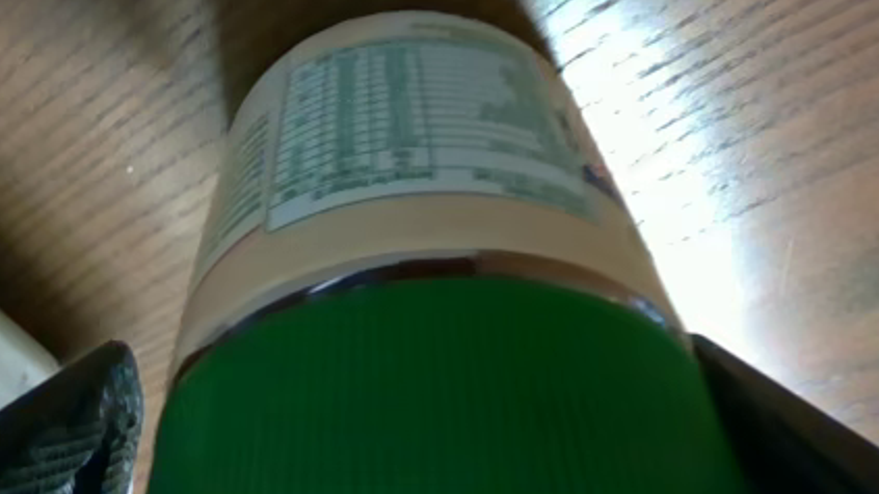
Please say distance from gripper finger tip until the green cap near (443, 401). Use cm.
Approx. 4.1 centimetres

